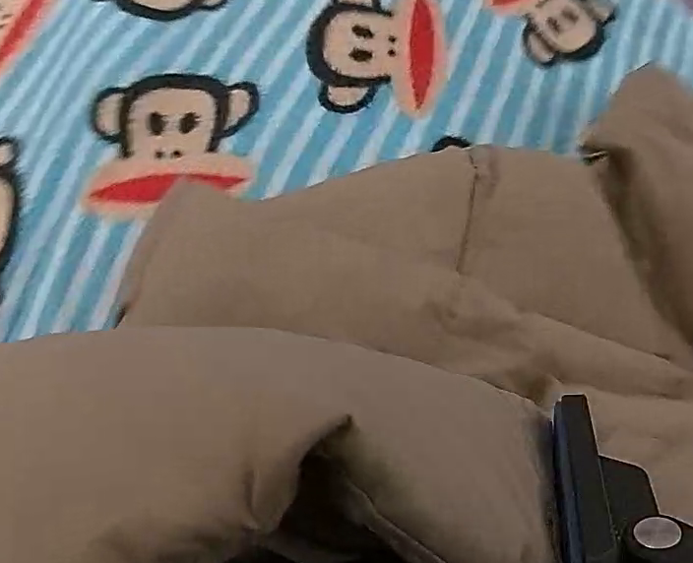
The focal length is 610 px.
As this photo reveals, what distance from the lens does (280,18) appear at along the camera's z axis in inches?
11.38

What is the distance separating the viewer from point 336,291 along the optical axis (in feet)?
0.64

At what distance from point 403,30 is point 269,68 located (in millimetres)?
72

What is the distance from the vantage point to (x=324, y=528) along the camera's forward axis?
0.09m

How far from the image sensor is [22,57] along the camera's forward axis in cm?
26.8

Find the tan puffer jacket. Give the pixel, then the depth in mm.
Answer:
[618,335], 218 mm

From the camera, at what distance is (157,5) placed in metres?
0.28

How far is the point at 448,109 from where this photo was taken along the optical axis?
279 millimetres

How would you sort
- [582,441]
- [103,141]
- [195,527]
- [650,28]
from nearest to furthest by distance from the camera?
1. [195,527]
2. [582,441]
3. [103,141]
4. [650,28]

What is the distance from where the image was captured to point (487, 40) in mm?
295

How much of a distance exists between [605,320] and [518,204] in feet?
0.19

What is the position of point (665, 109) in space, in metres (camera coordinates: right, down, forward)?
(0.136, -0.076, 0.229)

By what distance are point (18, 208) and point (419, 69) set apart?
0.663ft

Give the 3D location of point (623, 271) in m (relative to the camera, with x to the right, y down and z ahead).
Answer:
(0.110, -0.004, 0.223)

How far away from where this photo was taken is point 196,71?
27.3 cm

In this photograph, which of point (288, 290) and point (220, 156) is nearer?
point (288, 290)

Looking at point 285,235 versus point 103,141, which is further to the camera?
point 103,141

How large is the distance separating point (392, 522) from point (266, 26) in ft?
0.87
